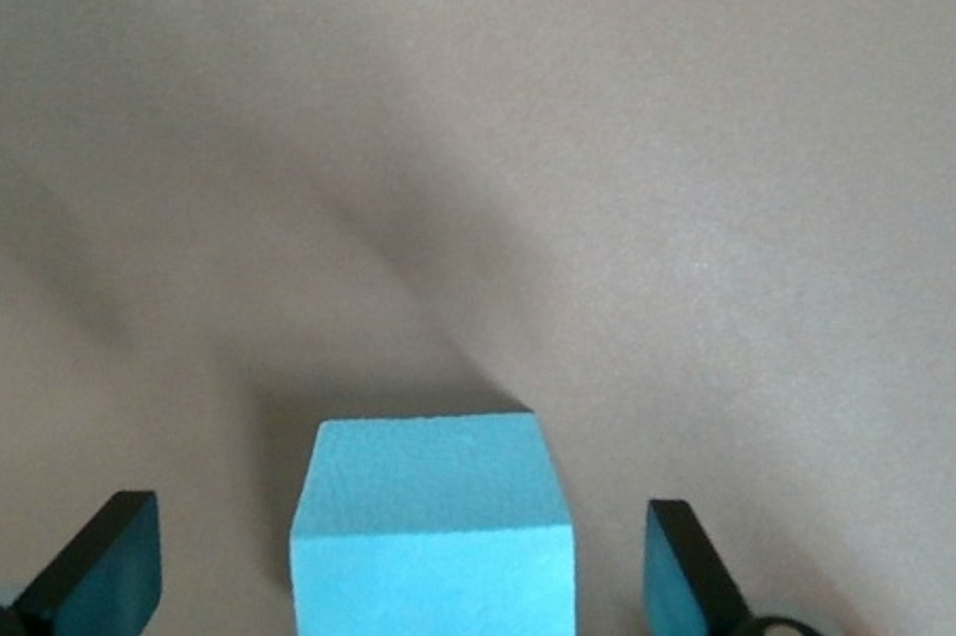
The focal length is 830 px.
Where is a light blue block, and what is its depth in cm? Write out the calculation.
Position in the image: (433, 526)
Edges: (292, 572), (573, 572)
Size in the image = 573 − 292 = 281 px
Physical size ≈ 5.5 cm
Depth = focal length × physical size / size in the image = 830 × 5.5 / 281 = 16.2 cm
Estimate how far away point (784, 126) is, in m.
0.212
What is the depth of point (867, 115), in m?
0.212
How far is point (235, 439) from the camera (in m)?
0.224
